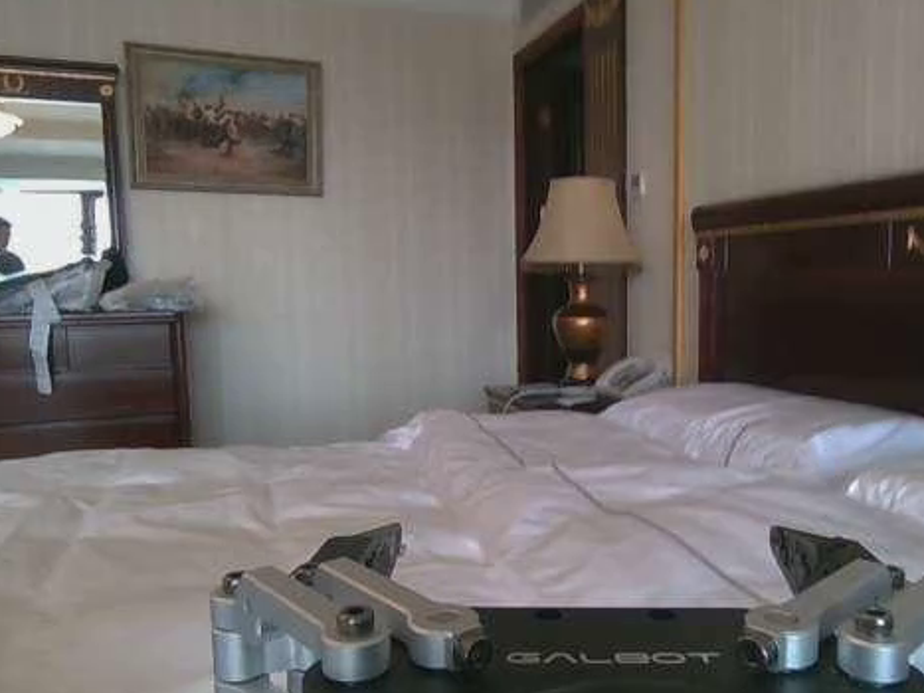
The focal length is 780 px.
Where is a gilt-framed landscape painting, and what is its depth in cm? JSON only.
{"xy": [222, 119], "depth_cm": 346.8}
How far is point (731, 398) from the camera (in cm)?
194.4
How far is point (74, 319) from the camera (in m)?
2.894
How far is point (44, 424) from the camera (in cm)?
288.5
